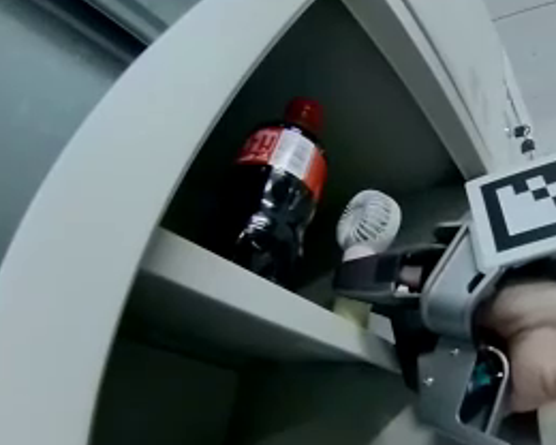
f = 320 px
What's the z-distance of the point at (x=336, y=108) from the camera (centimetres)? It's 35.7cm away.
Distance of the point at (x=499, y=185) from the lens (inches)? Maybe 5.9in.
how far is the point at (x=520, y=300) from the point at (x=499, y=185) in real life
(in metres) roughly 0.065m
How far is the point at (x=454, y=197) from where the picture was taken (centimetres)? Roughly 36.2cm from the viewpoint.
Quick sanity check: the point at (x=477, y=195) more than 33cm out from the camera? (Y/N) N
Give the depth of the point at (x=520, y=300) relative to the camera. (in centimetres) Looks like 11.9cm.
